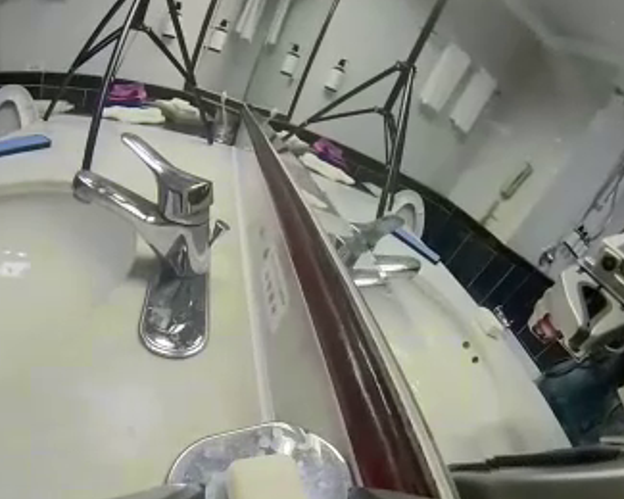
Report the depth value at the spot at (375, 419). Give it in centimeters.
Roughly 11.1 cm from the viewpoint.
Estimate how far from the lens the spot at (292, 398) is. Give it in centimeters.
Around 18.2 cm.
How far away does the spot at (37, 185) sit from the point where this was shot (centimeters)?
Estimated at 38.3 cm.
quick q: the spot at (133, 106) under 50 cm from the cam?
Nope.
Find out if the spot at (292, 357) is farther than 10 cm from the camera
Yep.
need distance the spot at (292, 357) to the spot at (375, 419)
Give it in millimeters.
Around 99 mm, point to point.
